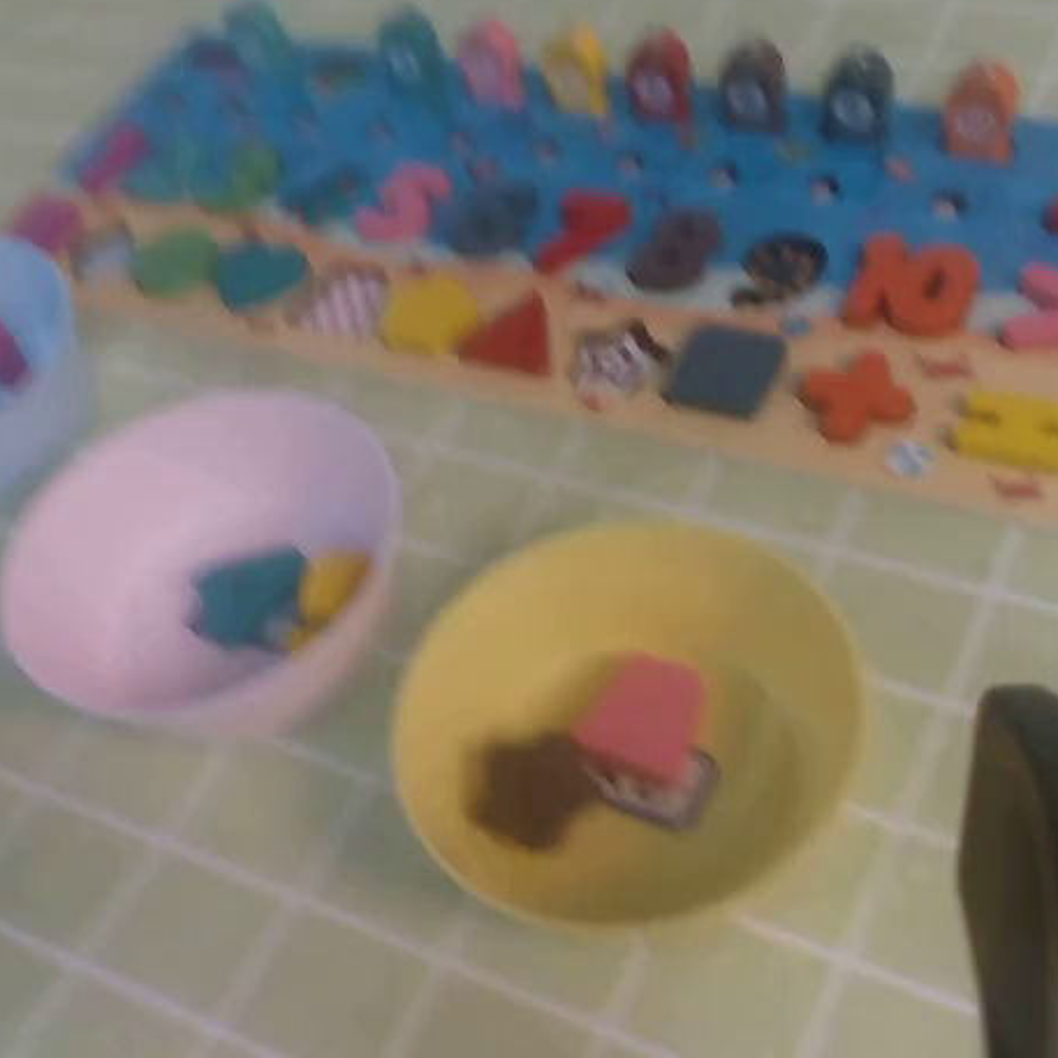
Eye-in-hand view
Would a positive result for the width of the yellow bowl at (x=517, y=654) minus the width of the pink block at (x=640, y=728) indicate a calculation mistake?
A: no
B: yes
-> A: no
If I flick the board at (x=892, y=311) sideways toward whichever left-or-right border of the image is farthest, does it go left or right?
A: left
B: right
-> A: left
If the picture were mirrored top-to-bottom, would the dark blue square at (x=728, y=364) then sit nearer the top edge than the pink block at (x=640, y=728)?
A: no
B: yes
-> A: no
